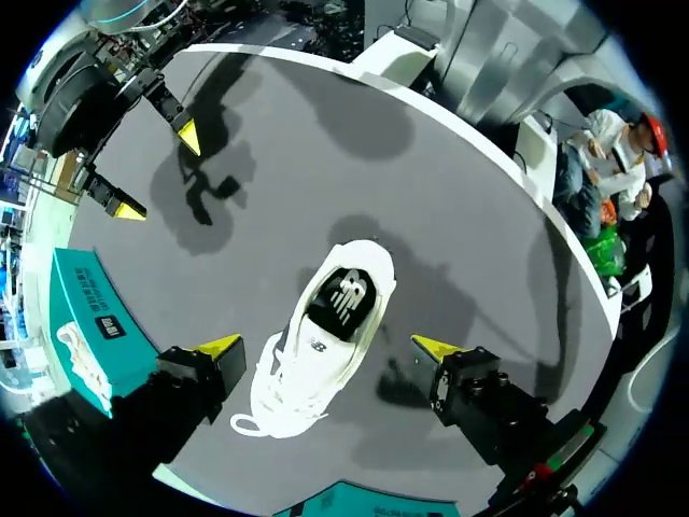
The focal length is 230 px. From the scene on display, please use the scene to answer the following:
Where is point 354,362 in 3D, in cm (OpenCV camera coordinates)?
(1.7, 9.5, 18.9)

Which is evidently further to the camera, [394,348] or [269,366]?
[394,348]

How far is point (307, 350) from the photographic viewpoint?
197 millimetres

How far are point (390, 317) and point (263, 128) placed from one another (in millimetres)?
349

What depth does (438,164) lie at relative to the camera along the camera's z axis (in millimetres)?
300

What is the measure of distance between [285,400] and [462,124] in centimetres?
49.1

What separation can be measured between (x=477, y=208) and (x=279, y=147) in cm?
31.7

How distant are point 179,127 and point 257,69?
1.071ft

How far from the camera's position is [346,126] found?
311mm

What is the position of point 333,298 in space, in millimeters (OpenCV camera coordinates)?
(-3, 48, 256)

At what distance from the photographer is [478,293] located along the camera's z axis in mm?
283

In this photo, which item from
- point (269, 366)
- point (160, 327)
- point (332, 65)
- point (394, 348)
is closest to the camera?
point (269, 366)

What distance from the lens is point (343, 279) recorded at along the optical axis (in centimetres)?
25.5

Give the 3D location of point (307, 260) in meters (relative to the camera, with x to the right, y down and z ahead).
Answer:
(-0.037, 0.005, 0.301)

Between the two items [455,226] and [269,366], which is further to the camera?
[455,226]

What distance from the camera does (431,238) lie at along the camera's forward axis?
293mm

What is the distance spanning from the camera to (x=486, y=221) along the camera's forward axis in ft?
0.950

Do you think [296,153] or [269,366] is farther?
[296,153]

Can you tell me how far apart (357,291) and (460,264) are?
15.8 centimetres

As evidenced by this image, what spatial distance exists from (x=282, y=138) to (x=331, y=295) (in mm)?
249

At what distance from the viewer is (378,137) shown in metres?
0.307

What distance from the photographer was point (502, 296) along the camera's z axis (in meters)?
0.280

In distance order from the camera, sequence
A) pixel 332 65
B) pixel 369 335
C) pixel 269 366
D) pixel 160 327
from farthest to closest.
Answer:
1. pixel 332 65
2. pixel 160 327
3. pixel 269 366
4. pixel 369 335
